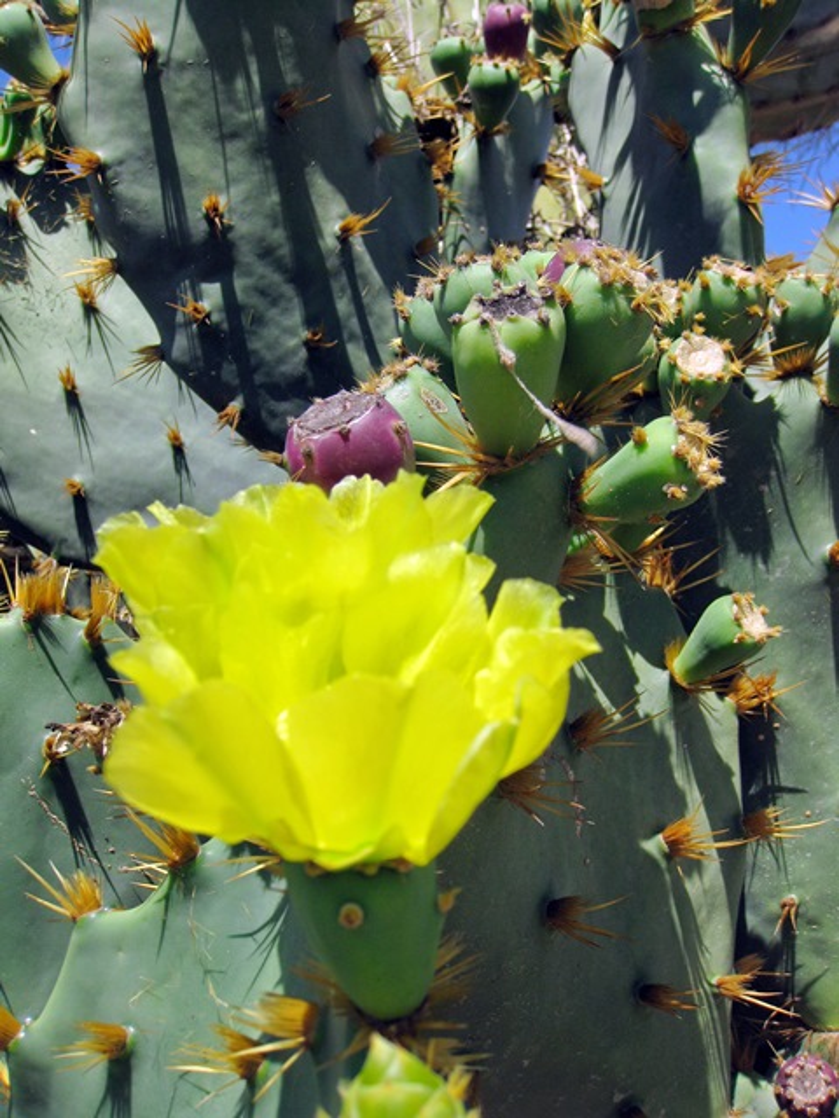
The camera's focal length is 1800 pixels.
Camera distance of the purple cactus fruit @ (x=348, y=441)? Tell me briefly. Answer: 45.6 cm or so.
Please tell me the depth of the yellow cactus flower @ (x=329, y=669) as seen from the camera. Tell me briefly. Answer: About 36.5 cm.
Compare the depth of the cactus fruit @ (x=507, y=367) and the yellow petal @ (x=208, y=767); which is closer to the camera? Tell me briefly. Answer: The yellow petal is nearer the lens.
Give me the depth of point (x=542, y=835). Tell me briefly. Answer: 48.4 cm, roughly.
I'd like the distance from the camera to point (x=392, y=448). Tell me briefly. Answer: The camera is 45.9 cm from point (x=392, y=448).
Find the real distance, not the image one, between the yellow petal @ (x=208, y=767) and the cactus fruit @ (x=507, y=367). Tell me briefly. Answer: roughly 15.3 cm
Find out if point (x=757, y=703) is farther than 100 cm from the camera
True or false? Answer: false
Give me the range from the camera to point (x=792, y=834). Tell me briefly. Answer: 60.6 cm, roughly.
